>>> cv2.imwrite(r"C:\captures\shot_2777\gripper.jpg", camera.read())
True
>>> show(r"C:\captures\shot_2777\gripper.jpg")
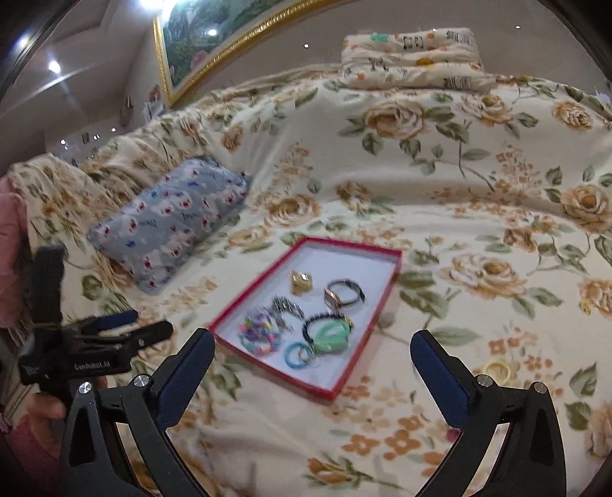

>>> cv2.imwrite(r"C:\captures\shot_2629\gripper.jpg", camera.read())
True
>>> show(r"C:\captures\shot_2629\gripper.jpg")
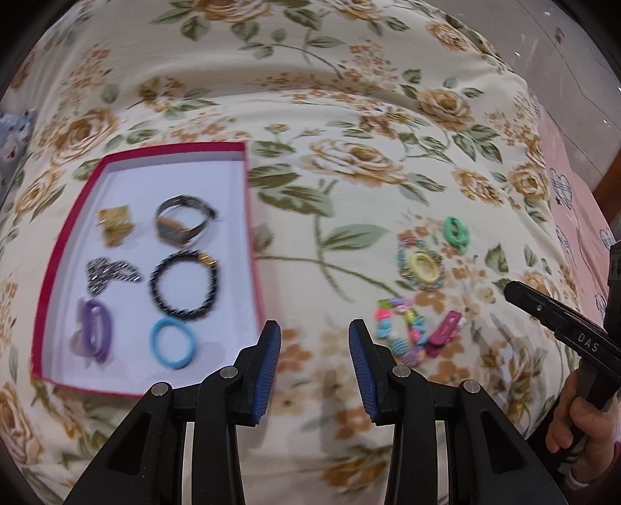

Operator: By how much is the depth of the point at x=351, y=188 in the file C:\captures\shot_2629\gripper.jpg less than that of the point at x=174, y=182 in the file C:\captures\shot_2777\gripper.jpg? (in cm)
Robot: 38.4 centimetres
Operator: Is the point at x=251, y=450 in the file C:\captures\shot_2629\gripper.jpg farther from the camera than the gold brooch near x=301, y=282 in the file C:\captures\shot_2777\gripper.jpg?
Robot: no
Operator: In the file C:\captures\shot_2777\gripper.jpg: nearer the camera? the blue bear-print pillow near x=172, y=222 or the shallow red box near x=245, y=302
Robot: the shallow red box
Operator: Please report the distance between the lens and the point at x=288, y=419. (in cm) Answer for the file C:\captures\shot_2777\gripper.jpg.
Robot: 21.6 centimetres
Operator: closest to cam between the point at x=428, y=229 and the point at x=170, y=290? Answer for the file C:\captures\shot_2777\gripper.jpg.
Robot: the point at x=428, y=229
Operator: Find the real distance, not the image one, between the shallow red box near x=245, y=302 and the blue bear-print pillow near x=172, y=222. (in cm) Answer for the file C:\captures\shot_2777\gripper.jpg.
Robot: 43.3 centimetres
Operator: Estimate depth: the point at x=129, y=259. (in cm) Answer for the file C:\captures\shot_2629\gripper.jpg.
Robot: 17.8 centimetres
